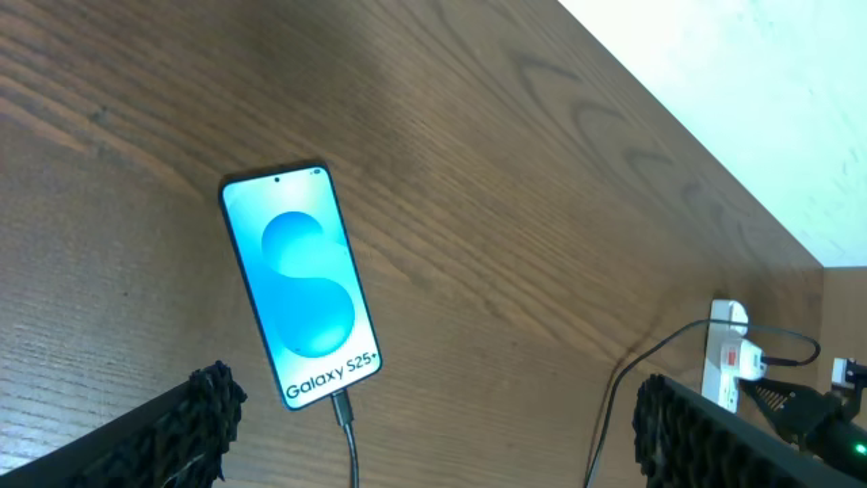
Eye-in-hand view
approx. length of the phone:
6 in
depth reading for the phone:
12 in
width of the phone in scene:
3 in
